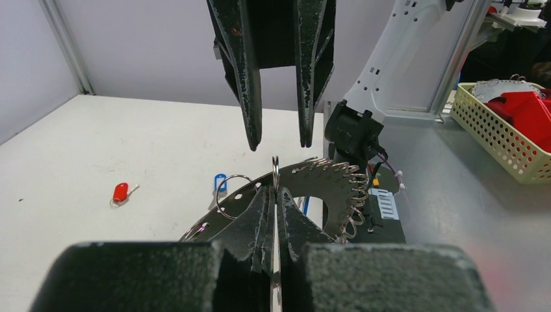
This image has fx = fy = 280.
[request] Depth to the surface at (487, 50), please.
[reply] ~195.1 cm
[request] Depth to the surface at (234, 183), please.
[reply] ~52.4 cm
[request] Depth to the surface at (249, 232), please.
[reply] ~8.5 cm
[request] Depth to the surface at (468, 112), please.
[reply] ~66.4 cm
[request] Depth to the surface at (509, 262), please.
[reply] ~41.2 cm
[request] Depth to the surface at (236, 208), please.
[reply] ~16.7 cm
